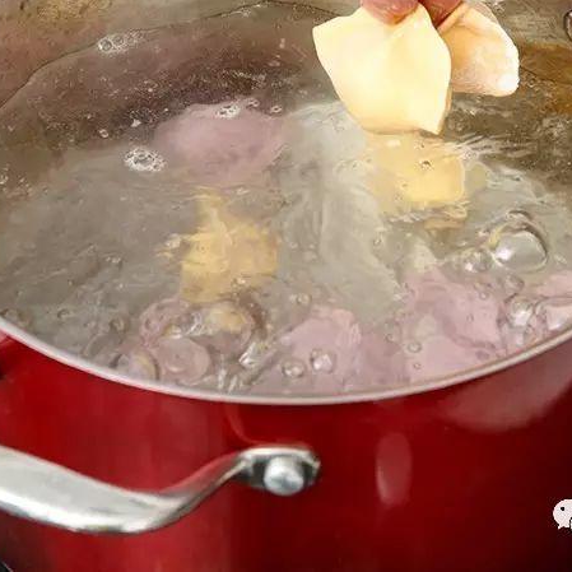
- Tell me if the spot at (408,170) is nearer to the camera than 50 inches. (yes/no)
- Yes.
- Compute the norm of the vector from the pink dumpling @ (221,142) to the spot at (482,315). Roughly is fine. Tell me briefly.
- Around 5 inches, point to point.
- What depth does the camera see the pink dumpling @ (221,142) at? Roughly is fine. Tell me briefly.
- The depth is 30 inches.
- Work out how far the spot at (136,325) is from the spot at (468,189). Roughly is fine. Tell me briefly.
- Best guess: 5 inches.
